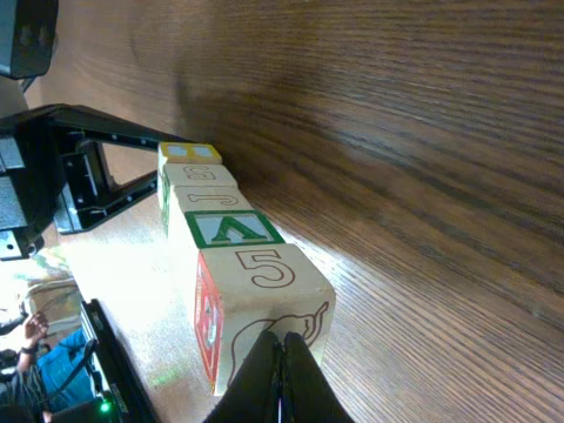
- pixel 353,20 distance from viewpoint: 0.13 m
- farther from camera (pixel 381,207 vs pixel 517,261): pixel 381,207
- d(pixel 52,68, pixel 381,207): 0.69 m
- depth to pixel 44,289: 2.17 m
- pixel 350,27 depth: 0.13 m
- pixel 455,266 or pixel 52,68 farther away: pixel 52,68
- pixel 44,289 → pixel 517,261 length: 2.56 m
